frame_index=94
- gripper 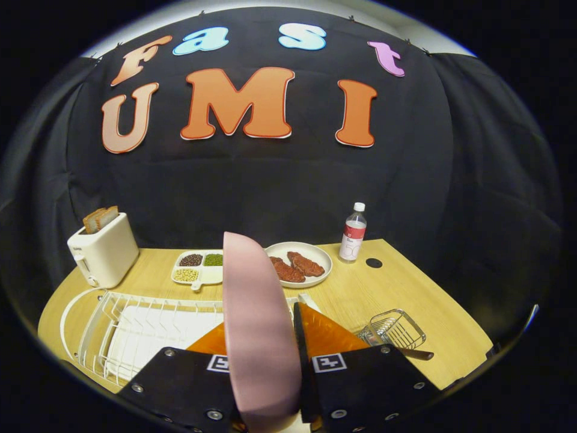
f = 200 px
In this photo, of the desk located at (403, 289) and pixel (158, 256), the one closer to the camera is the desk located at (403, 289).
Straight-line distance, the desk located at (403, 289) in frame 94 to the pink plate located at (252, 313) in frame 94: 48 cm.
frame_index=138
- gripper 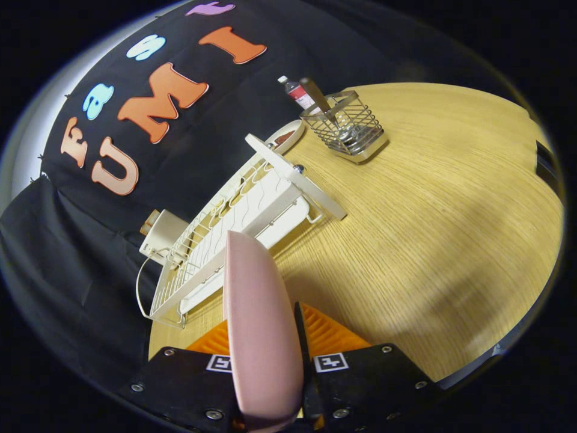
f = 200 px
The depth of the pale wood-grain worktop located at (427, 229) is 15 cm.
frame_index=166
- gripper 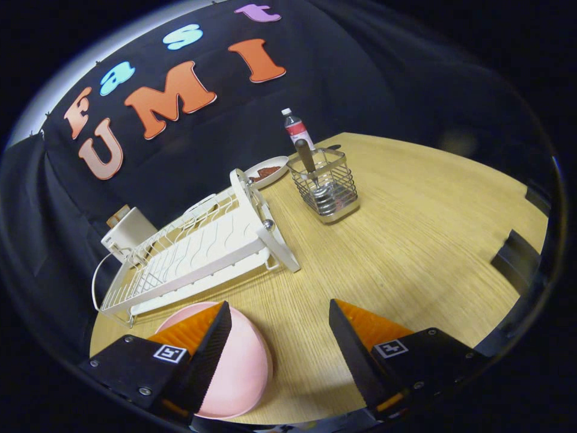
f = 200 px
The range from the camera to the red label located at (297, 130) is 54 cm.
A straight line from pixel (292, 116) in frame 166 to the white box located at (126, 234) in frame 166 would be 66 cm long.
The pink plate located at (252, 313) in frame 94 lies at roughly 8 cm from the camera.
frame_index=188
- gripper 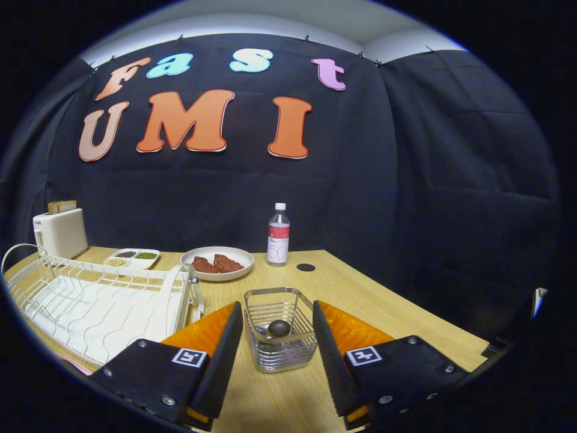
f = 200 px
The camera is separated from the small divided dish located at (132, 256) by 41 cm.
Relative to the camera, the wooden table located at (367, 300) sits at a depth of 33 cm.
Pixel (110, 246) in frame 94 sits 32 cm from the camera.
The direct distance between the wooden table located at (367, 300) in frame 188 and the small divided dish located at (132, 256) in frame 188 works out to 59 cm.
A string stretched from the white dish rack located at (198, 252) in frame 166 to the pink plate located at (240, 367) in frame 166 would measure 29 cm.
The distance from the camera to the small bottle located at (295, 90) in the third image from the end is 45 cm.
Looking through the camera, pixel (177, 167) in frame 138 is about 72 cm away.
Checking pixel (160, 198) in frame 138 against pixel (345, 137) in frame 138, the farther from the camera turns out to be pixel (160, 198) in frame 138.
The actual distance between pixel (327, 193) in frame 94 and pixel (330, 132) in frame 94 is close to 24 cm.
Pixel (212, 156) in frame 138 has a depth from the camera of 72 cm.
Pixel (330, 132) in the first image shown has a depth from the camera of 58 cm.
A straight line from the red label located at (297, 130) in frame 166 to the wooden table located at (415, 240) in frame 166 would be 49 cm long.
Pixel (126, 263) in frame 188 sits 36 cm from the camera.
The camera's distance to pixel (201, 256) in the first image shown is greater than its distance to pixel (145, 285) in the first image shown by 14 cm.
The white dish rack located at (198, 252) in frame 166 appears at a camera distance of 37 cm.
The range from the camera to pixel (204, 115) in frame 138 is 61 cm.
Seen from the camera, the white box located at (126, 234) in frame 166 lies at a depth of 45 cm.
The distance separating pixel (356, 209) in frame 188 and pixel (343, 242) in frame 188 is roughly 16 cm.
